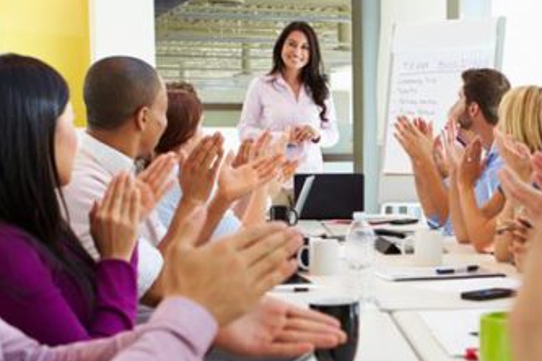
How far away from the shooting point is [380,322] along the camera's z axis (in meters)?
1.95

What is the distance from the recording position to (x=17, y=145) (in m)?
1.80

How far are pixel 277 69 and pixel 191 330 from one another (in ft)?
14.5

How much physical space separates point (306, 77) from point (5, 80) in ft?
12.3

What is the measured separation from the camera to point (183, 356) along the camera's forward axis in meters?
1.13

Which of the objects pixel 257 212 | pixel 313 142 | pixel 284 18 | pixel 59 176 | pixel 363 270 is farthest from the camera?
pixel 284 18

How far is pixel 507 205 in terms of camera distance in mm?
3146

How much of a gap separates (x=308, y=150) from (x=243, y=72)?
43.5 feet

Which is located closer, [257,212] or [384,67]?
[257,212]

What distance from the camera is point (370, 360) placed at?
5.32ft

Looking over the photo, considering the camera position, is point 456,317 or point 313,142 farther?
point 313,142

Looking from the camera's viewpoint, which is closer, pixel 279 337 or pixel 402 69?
pixel 279 337

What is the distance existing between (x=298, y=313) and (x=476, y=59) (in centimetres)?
422

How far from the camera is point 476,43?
5.44 metres

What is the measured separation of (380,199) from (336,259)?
12.0 ft

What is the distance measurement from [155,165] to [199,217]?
0.80 meters

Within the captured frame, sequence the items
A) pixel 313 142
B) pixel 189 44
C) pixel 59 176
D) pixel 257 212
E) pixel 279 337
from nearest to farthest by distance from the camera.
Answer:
pixel 279 337
pixel 59 176
pixel 257 212
pixel 313 142
pixel 189 44

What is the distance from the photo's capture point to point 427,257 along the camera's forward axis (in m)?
2.80

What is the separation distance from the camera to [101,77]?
2630 mm

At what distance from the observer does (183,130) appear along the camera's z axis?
11.3ft

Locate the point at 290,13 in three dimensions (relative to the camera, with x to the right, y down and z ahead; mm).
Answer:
(305, -2519, 14882)

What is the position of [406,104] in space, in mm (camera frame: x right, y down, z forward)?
(832, -467, 5963)

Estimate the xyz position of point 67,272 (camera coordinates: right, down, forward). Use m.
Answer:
(-0.38, 0.17, 1.84)
